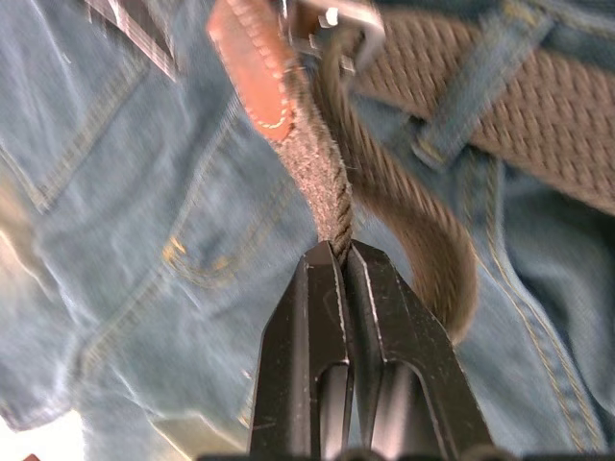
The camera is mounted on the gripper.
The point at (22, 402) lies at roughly 0.30 m from the camera.
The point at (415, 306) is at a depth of 0.07 m.
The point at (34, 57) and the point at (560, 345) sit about 0.28 m from each other.
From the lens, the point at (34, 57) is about 0.20 m away.
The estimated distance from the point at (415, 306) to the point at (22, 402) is 0.36 m.
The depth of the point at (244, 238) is 0.18 m.
